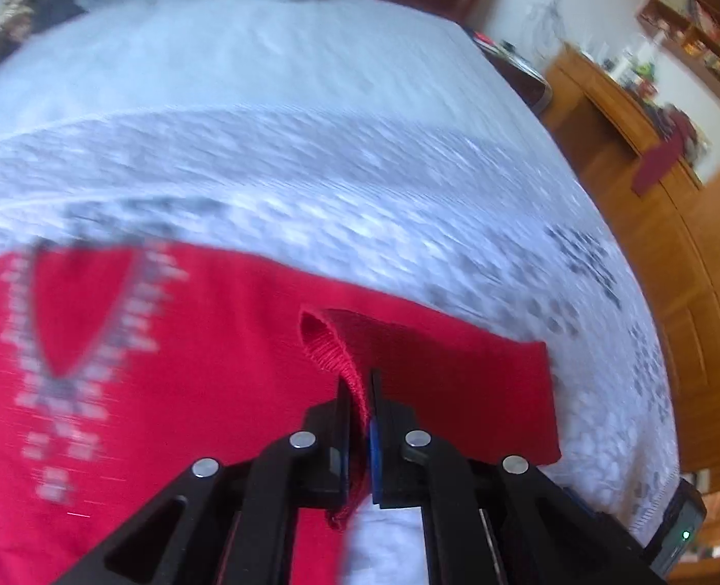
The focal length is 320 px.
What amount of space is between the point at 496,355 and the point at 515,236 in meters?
0.166

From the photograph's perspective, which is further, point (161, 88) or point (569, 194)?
point (569, 194)

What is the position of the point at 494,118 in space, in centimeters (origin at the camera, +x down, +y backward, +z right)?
(-33.9, -50.7, 26.1)

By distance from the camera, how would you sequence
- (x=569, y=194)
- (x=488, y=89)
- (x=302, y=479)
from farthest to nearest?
(x=488, y=89)
(x=569, y=194)
(x=302, y=479)

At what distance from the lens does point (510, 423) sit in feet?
0.691

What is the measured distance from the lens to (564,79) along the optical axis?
3.934ft

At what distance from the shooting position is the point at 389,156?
1.121 feet

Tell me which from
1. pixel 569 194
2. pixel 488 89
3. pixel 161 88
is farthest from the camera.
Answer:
pixel 488 89

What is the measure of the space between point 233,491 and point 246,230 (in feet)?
0.743

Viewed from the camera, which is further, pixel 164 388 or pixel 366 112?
pixel 366 112

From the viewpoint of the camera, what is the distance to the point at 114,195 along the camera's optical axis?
23.2 cm

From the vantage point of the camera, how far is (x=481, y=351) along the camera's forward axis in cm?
23.3

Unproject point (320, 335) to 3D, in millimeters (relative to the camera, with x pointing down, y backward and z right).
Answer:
(19, -138, -17)

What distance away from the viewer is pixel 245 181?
27.8 centimetres

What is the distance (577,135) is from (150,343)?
2.018 metres

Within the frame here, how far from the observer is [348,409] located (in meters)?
0.096

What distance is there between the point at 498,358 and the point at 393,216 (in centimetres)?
16.1

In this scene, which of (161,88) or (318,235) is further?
(161,88)

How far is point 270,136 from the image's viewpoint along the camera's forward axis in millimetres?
315

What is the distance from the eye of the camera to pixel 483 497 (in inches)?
2.46

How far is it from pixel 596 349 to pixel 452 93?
1.688 feet

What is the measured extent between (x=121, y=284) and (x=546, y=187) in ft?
1.872

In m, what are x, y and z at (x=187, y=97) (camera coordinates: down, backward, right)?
(-0.265, -0.318, -0.231)
